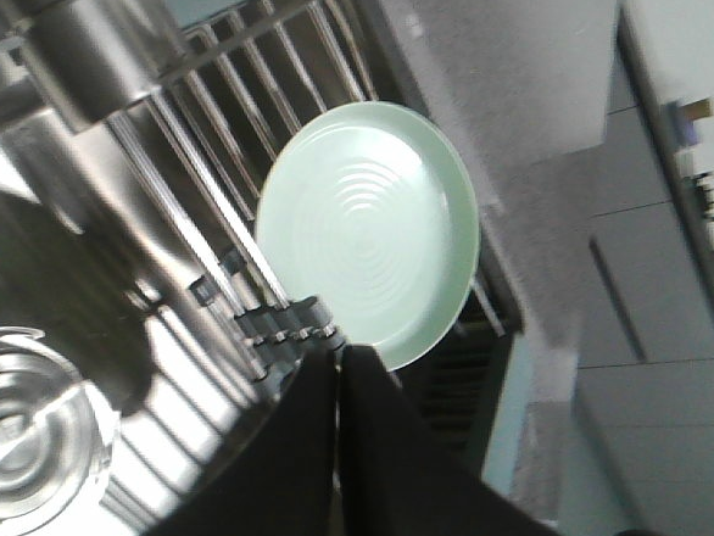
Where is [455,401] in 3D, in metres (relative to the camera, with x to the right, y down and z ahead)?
(0.074, 0.101, 0.464)

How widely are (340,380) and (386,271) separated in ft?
1.107

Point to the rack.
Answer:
[208,202]

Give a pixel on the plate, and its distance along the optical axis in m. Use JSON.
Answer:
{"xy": [372, 244], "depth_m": 0.428}

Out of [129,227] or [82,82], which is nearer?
[82,82]

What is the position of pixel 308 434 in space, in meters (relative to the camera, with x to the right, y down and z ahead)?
(-0.007, 0.023, 0.084)

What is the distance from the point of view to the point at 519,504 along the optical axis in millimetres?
510

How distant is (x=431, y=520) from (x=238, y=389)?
0.426 metres

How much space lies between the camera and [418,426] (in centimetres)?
8.7

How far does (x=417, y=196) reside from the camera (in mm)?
444

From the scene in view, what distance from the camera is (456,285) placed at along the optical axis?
0.454 m

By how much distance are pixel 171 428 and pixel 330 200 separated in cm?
20.5

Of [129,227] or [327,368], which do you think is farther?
[129,227]

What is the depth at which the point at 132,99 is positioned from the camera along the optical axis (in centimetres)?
15.6

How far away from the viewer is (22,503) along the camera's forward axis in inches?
13.87

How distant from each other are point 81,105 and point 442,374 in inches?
15.34

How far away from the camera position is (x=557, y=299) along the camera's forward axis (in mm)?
630

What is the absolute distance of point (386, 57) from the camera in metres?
0.442

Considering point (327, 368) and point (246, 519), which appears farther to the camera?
point (327, 368)
